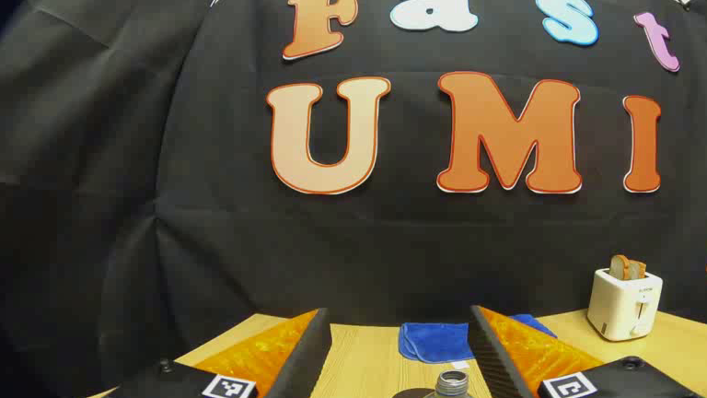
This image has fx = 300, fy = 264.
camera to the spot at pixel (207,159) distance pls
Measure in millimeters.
643
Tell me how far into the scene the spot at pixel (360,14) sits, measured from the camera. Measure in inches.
23.1
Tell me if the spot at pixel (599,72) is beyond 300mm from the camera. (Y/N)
Y
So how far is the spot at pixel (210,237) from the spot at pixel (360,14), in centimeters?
70.5
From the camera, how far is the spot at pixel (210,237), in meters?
0.642
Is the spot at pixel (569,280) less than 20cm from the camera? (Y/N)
N
